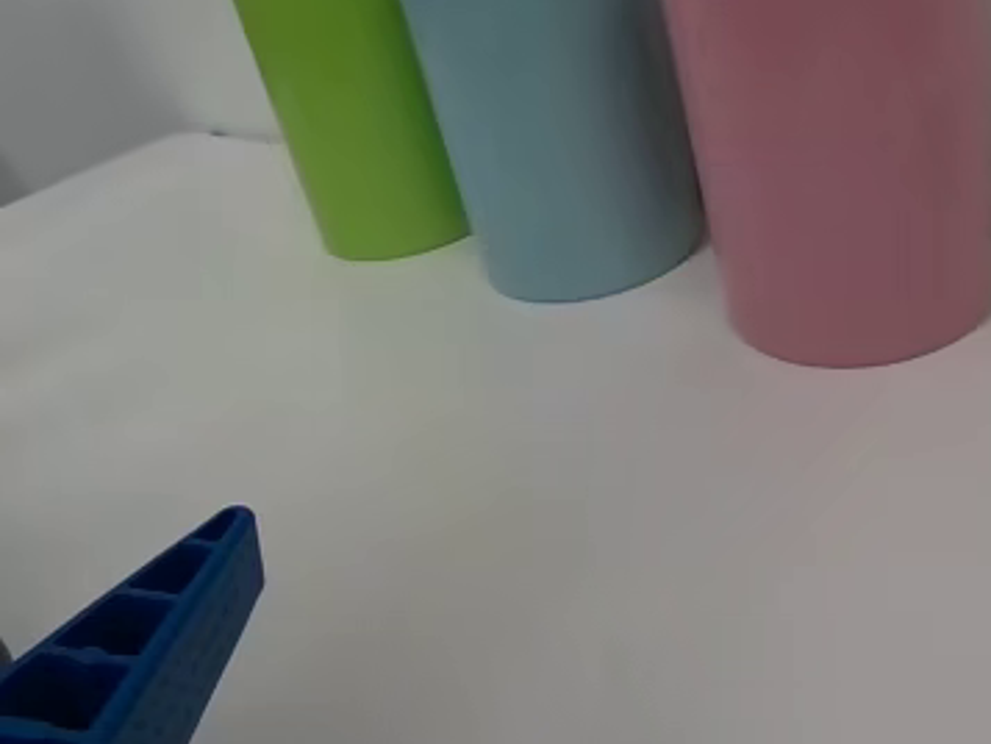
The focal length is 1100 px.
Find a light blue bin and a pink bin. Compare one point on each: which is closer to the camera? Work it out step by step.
Light blue bin: pixel (559, 95), depth: about 62.4 cm
Pink bin: pixel (834, 117), depth: about 50.4 cm
Compare the depths: 50.4 < 62.4
Answer: pink bin
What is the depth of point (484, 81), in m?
0.626
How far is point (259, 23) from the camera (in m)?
0.740
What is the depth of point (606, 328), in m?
0.643
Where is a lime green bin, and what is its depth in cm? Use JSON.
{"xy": [351, 81], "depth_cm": 73.7}
